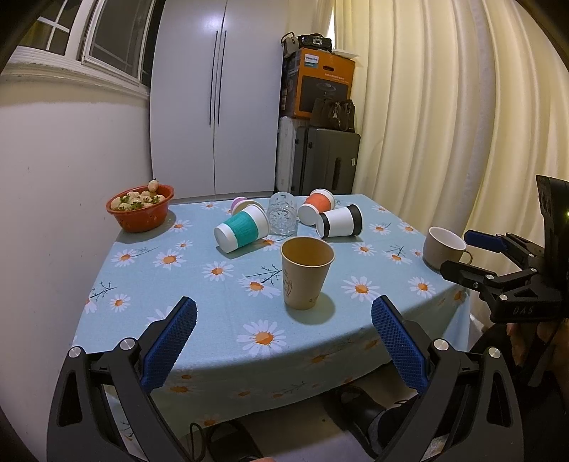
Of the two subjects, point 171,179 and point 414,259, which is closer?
point 414,259

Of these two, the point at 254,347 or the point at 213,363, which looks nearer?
the point at 213,363

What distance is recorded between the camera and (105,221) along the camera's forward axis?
2.454 ft

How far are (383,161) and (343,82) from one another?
0.690 meters

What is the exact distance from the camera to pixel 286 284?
290 millimetres

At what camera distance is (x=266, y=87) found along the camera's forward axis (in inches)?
54.57

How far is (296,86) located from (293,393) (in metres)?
1.603

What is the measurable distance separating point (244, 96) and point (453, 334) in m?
1.780

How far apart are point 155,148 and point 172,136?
15.8cm

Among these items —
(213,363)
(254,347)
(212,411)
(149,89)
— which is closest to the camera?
(213,363)

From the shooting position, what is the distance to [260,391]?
0.920 ft

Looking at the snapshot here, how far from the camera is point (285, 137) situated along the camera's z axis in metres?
1.556

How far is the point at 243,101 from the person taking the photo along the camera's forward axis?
1.394 metres

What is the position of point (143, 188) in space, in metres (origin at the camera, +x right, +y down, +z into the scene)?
(-0.385, -0.135, 0.497)

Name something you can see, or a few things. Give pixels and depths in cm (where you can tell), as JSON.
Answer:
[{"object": "black-banded cup", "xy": [340, 222], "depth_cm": 45.9}, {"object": "tan paper cup", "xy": [307, 272], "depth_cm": 25.9}, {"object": "orange-sleeved cup", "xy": [317, 207], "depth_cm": 51.3}, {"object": "teal-sleeved cup", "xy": [242, 227], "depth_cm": 39.6}, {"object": "daisy-print tablecloth", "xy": [199, 284], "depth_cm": 32.7}, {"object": "cut-glass tumbler", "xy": [283, 217]}]

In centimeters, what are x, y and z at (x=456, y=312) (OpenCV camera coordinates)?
(42.8, 18.6, 40.4)

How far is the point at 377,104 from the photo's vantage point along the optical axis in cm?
110.4

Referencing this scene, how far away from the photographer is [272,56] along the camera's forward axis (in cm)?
125.5
